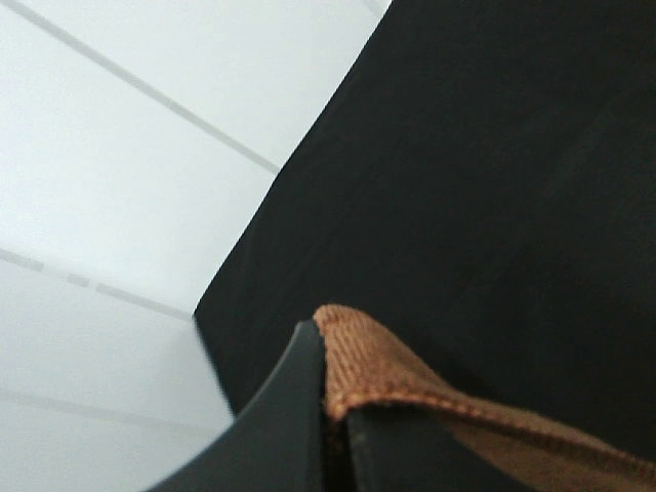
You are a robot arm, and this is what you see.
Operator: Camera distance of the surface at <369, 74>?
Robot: 40.5 inches.
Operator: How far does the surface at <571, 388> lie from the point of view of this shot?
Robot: Maybe 20.9 inches.
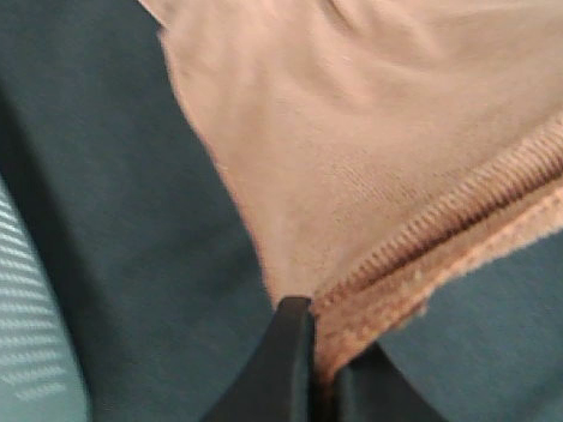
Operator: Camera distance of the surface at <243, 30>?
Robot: 19.0 inches.
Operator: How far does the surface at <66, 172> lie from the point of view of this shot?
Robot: Maybe 18.3 inches.
